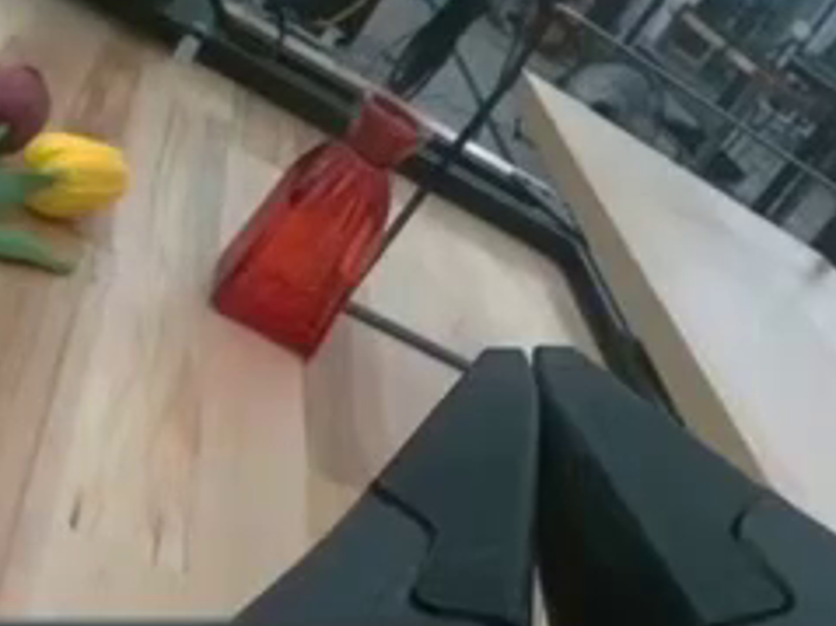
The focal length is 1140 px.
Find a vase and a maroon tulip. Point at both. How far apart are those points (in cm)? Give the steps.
Vase: pixel (302, 253), depth ≈ 48.3 cm
Maroon tulip: pixel (1, 89), depth ≈ 46.2 cm
Offset in the image plane ≈ 13.9 cm
Depth offset = 48.3 - 46.2 = 2.1 cm
Total distance = sqrt(offset in the image plane^2 + depth offset^2) = sqrt(13.9^2 + 2.1^2) = 14.1 cm
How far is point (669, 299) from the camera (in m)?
0.34
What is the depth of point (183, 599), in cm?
33.3
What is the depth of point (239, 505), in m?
0.39
